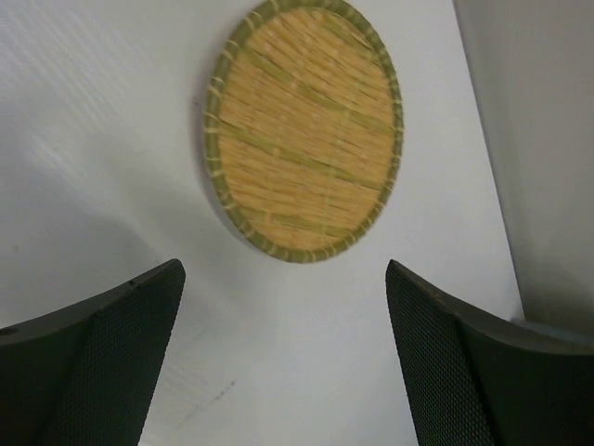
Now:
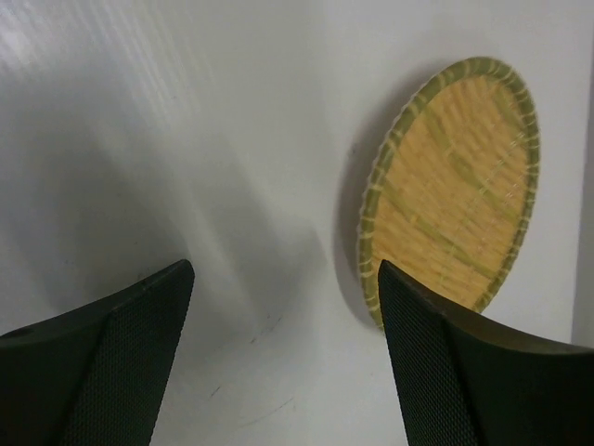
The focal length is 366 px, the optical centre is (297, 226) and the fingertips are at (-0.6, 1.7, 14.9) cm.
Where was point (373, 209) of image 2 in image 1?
[216, 150]
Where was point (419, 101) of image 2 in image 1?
[232, 46]
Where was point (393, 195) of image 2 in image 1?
[242, 134]
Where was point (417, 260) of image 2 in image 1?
[293, 187]
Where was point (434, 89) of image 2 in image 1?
[245, 32]
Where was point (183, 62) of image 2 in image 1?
out of view
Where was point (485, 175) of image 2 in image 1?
[346, 97]
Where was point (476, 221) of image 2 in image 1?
[350, 141]
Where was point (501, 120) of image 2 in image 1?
[343, 44]
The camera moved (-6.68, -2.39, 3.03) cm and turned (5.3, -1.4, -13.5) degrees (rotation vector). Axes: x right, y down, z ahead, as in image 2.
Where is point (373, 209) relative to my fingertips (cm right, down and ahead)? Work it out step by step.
In image 1: (216, 150)
Lens distortion: small
Corrected for the turn = (216, 150) rotated by (-5.3, 1.4, 13.5) degrees = (242, 169)
Shift in x = 242 - 373 = -131 px
Pixels from centre = 242 - 297 = -55 px
Depth = (focal length × move right - pixels from centre × move ahead) / shift = (366 × (-6.68) - (-55) × 3.03) / (-131) = (-2444.88 - (-166.65)) / (-131) = -2278.23 / (-131) = 17.4 cm
Right of the camera = (x - centre x) × depth / focal length = (373 - 297) × 17.4 / 366 = 3.6 cm
Down from the camera = (y - centre y) × depth / focal length = (209 - 226) × 17.4 / 366 = -0.8 cm
From the fingertips = (right, down, depth) - fingertips = (3.6, -0.8, 17.4) - (-0.6, 1.7, 14.9) = (4.2, -2.5, 2.5) cm
Between the fingers? no
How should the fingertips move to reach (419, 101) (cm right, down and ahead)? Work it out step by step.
In image 1: (232, 46)
Lens distortion: small
Corrected for the turn = (232, 46) rotated by (-5.3, 1.4, 13.5) degrees = (282, 78)
Shift in x = 282 - 419 = -137 px
Pixels from centre = 282 - 297 = -15 px
Depth = (focal length × move right - pixels from centre × move ahead) / shift = (366 × (-6.68) - (-15) × 3.03) / (-137) = (-2444.88 - (-45.45)) / (-137) = -2399.43 / (-137) = 17.5 cm
Right of the camera = (x - centre x) × depth / focal length = (419 - 297) × 17.5 / 366 = 5.8 cm
Down from the camera = (y - centre y) × depth / focal length = (101 - 226) × 17.5 / 366 = -6.0 cm
From the fingertips = (right, down, depth) - fingertips = (5.8, -6.0, 17.5) - (-0.6, 1.7, 14.9) = (6.4, -7.7, 2.6) cm
Between the fingers? no
